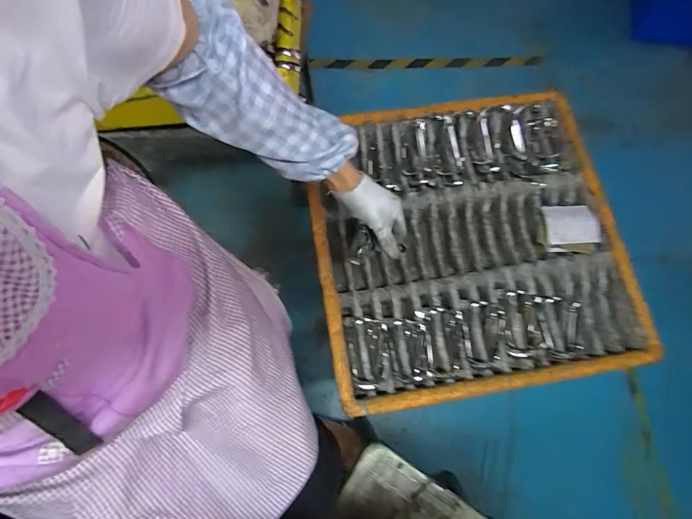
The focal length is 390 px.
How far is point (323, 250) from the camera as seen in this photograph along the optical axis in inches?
27.36

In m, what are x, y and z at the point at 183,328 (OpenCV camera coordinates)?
(-0.184, 0.079, 0.446)

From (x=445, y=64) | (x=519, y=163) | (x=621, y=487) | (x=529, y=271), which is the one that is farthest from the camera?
(x=445, y=64)

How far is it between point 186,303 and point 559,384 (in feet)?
4.39

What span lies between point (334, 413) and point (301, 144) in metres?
0.89

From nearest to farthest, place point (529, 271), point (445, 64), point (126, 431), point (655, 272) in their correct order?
point (126, 431) < point (529, 271) < point (655, 272) < point (445, 64)

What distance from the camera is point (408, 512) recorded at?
0.72m

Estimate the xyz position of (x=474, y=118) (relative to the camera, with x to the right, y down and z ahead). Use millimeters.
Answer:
(261, -288, 800)

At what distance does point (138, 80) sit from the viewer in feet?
0.99

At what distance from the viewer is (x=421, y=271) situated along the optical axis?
0.73 meters

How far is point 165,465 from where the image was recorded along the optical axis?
463 millimetres

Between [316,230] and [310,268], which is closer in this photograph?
[316,230]

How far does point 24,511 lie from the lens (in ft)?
1.33

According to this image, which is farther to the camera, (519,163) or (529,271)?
(519,163)

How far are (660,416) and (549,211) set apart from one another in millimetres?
946

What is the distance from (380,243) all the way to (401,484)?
0.49 m

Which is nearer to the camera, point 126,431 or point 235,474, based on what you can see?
point 126,431

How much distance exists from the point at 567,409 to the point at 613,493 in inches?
9.99

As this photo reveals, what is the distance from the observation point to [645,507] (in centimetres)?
115.2

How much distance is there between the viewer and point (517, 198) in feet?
2.45

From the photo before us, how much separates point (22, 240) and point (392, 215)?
394mm

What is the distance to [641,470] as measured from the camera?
1.20m

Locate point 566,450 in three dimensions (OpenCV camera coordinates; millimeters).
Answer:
(720, 623, 1283)
